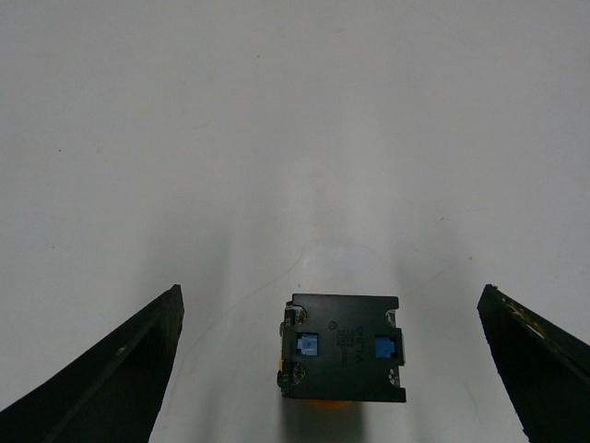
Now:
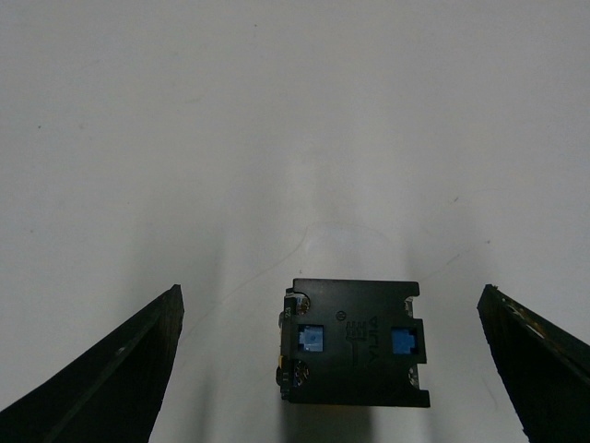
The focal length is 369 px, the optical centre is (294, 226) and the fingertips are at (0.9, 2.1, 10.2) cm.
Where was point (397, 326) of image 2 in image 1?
[380, 334]
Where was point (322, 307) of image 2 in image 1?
[317, 318]
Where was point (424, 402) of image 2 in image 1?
[401, 398]
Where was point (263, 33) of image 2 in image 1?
[265, 63]
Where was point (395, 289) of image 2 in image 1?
[379, 303]
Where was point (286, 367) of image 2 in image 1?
[286, 370]
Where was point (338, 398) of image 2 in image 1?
[331, 396]
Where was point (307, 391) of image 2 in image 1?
[304, 389]
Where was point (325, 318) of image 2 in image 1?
[319, 327]
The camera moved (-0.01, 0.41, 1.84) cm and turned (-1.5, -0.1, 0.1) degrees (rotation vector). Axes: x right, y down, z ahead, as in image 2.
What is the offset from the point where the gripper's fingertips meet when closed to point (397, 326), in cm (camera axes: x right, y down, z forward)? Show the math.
In image 1: (380, 334)
Lens distortion: small
With the camera's turn undone = (380, 334) rotated by (1.5, 0.1, -0.1) degrees = (380, 323)
Disparity in x = 380 - 397 = -17 px
Pixels from centre = 380 - 294 = 86 px
Depth = (focal length · move right - pixels from centre · move ahead) / disparity = (369 · (-0.01) - 86 · 1.84) / (-17) = (-3.69 - 158.24) / (-17) = -161.93 / (-17) = 9.5 cm
Right of the camera = (x - centre x) · depth / focal length = (397 - 294) · 9.5 / 369 = 2.7 cm
Down from the camera = (y - centre y) · depth / focal length = (326 - 226) · 9.5 / 369 = 2.6 cm
From the fingertips = (right, down, depth) - fingertips = (2.7, 2.6, 9.5) - (0.9, 2.1, 10.2) = (1.8, 0.5, -0.7) cm
Between the fingers? yes
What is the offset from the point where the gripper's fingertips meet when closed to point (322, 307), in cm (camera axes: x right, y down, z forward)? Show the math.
In image 1: (317, 318)
Lens distortion: small
With the camera's turn undone = (317, 318) rotated by (1.5, 0.1, -0.1) degrees = (318, 308)
Disparity in x = 318 - 322 = -4 px, too small to triangulate
Estimated depth ≈ 9.6 cm
Right of the camera = (x - centre x) · depth / focal length = (322 - 294) · 9.6 / 369 = 0.7 cm
Down from the camera = (y - centre y) · depth / focal length = (307 - 226) · 9.6 / 369 = 2.1 cm
From the fingertips = (right, down, depth) - fingertips = (0.7, 2.1, 9.6) - (0.9, 2.1, 10.2) = (-0.2, 0.0, -0.6) cm
Between the fingers? yes
